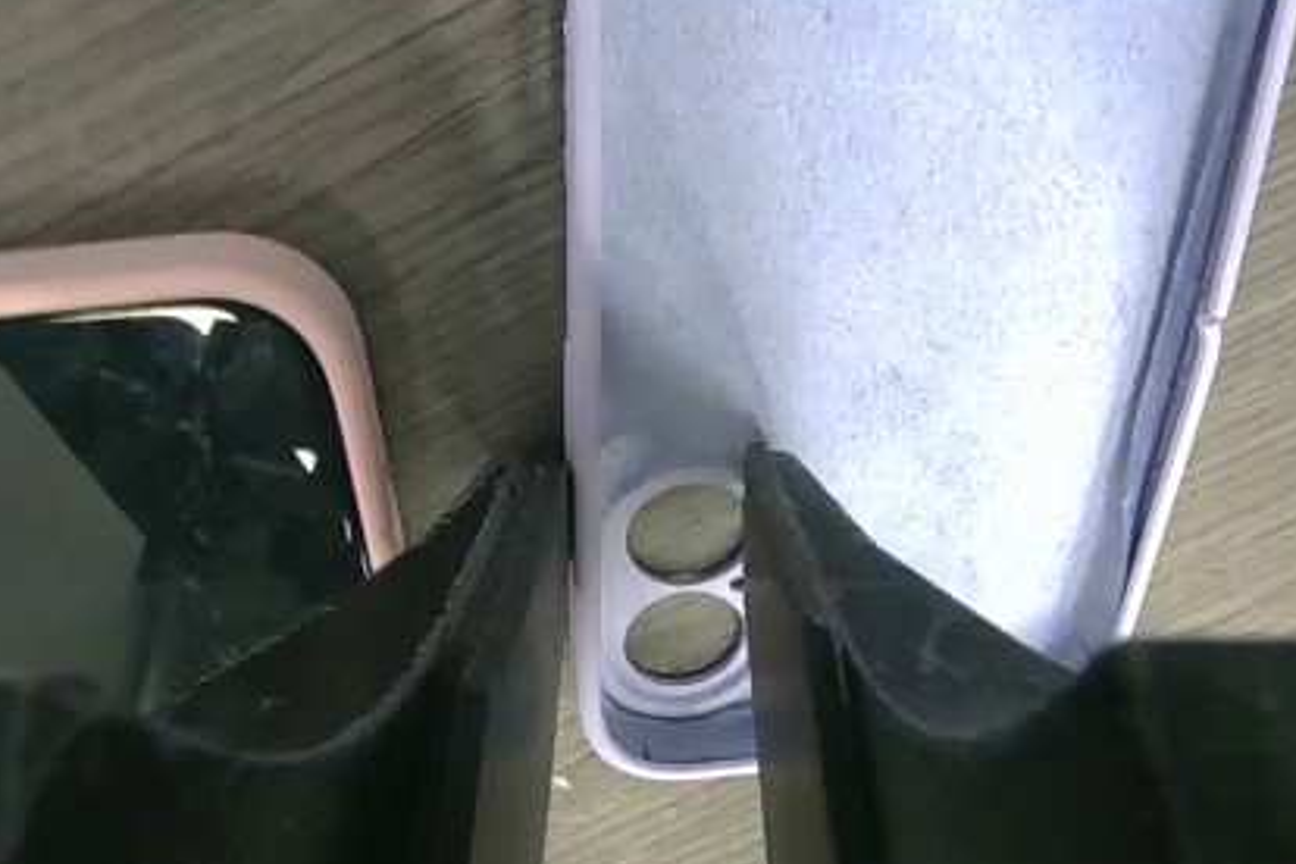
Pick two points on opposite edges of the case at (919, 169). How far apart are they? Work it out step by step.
Physical size ≈ 8.1 cm
Endpoints: (571, 169), (1260, 169)
Size in pixels = 1260 − 571 = 689 px
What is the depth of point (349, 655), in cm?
8.1
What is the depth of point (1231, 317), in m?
0.16
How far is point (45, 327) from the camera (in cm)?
12.2
